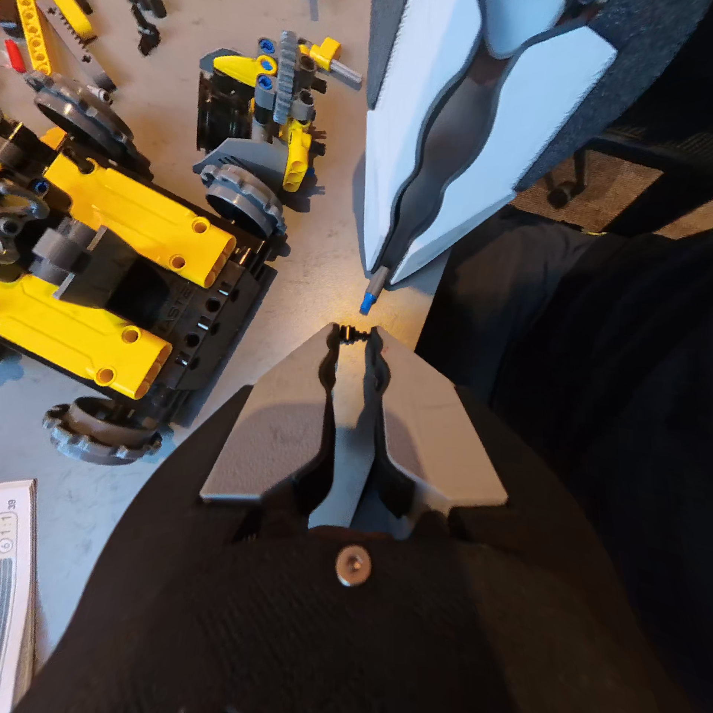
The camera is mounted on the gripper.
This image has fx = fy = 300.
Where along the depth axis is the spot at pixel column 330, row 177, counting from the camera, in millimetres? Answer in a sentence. In camera coordinates, the spot at pixel column 330, row 177 has a depth of 163mm.
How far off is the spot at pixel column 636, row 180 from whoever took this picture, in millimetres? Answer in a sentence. The depth of the spot at pixel column 636, row 180 is 934mm.
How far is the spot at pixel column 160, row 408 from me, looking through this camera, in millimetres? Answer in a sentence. From where the picture was taken, the spot at pixel column 160, row 408 is about 122mm away.
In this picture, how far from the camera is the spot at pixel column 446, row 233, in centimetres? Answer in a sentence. In this image, the depth of the spot at pixel column 446, row 233 is roughly 12.6cm.
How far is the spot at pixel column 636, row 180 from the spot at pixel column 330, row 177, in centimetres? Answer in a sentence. The distance of the spot at pixel column 636, row 180 from the spot at pixel column 330, row 177 is about 126.1cm.
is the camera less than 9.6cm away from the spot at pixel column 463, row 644 yes
